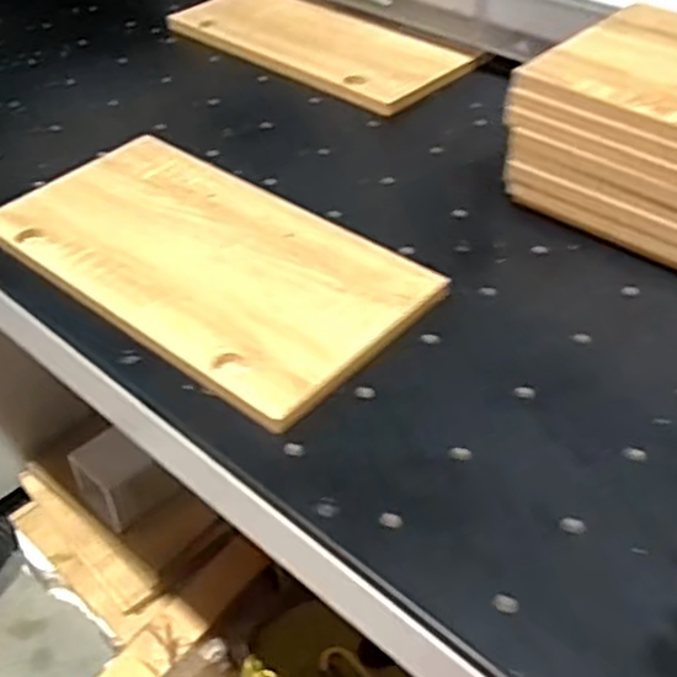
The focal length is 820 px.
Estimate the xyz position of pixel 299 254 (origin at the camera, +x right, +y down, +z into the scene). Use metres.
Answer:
(-0.032, -0.068, 0.667)

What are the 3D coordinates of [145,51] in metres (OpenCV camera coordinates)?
(-0.233, -0.346, 0.988)

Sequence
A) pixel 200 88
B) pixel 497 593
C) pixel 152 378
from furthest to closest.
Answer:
pixel 200 88
pixel 152 378
pixel 497 593

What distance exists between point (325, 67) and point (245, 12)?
159mm

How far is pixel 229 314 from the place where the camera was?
617 millimetres

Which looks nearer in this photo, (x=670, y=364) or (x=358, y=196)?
(x=670, y=364)

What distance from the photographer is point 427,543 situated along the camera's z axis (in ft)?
1.608

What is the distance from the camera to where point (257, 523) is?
55.0cm

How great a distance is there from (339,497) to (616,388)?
0.716 feet

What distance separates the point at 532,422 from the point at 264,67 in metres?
0.571

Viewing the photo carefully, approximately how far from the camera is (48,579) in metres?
1.429

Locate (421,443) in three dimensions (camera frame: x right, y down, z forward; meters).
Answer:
(0.055, 0.071, 0.547)

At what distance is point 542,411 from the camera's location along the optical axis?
567mm

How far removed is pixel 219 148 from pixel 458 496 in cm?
46.7

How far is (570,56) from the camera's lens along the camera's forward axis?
687 mm

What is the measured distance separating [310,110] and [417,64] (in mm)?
139

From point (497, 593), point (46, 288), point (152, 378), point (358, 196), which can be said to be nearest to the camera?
point (497, 593)

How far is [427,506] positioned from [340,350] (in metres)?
0.132

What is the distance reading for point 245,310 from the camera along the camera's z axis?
24.46 inches

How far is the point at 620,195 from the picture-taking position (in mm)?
672

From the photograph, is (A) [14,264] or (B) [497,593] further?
(A) [14,264]

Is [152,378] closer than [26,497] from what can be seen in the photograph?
Yes

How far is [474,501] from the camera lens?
1.680 ft
